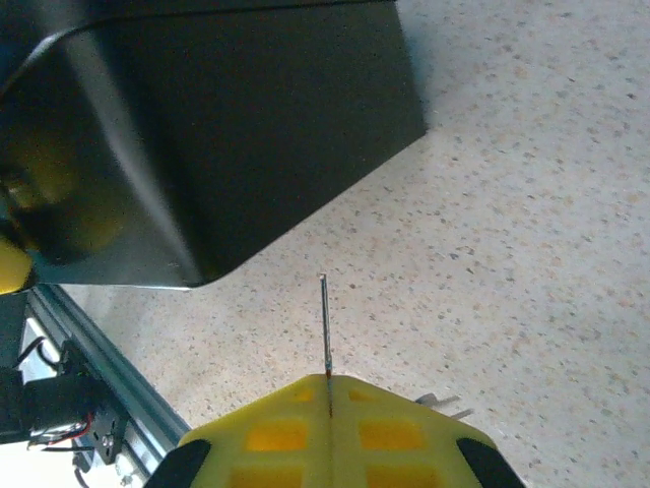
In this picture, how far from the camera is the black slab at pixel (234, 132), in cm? Roughly 12.0 cm.
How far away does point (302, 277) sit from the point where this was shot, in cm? Roughly 29.2 cm.
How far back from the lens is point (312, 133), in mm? Roughly 149 mm.
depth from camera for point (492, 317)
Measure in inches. Roughly 8.1 in.
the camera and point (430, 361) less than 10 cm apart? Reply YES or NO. NO.
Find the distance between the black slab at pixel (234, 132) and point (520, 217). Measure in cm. Roughly 15.1 cm.
